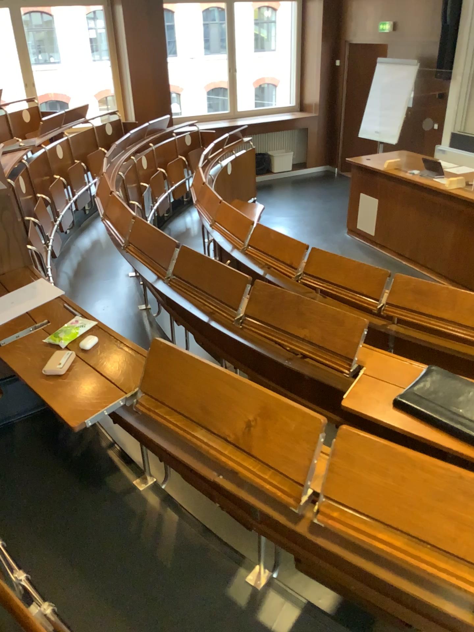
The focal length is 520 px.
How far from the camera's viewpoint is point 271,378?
8.57 feet

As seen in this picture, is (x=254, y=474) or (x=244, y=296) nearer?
(x=254, y=474)

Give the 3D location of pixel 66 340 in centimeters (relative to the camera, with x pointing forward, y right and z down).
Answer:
(175, -57, 11)

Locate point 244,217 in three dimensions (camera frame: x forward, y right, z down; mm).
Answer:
(3615, 59, -636)

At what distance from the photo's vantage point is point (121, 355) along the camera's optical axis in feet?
5.52

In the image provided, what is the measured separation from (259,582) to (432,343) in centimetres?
151

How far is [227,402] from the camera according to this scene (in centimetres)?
130

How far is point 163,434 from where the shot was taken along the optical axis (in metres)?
1.50

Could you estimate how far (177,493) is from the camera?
2.36 metres

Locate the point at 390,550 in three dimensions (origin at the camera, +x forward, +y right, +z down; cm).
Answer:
(107, 31, 49)

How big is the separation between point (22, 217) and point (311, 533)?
1.83m

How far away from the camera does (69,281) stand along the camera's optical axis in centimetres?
445

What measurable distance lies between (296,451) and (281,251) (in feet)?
7.22

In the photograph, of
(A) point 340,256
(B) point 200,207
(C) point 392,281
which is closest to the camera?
(C) point 392,281

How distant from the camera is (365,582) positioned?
56.6 inches

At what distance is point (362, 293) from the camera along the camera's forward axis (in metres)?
2.83

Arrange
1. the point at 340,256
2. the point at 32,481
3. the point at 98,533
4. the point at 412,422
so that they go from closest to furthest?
1. the point at 412,422
2. the point at 98,533
3. the point at 32,481
4. the point at 340,256

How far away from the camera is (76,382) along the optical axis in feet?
5.21

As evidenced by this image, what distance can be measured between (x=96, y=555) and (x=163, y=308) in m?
1.80

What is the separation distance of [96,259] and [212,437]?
3.89m

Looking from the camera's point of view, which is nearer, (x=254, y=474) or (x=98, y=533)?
(x=254, y=474)

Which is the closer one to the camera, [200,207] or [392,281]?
[392,281]

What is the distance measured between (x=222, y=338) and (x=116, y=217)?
1.19 metres
